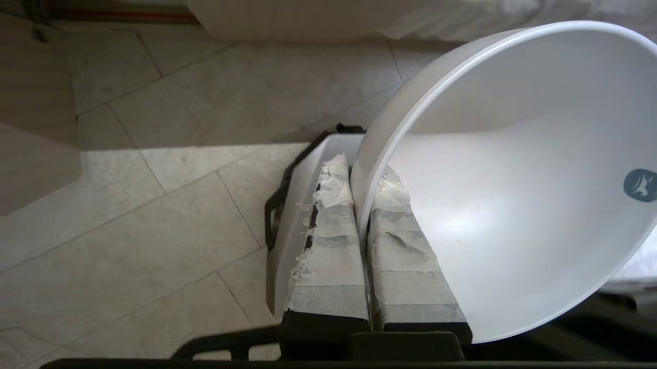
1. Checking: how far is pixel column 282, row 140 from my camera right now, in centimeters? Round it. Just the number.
114
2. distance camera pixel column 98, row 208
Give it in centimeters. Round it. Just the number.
108
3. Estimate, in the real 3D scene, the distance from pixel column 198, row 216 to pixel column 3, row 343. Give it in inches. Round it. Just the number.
31
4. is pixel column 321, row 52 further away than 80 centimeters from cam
Yes.
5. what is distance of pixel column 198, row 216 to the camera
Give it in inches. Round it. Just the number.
45
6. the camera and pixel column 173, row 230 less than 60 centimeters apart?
No.
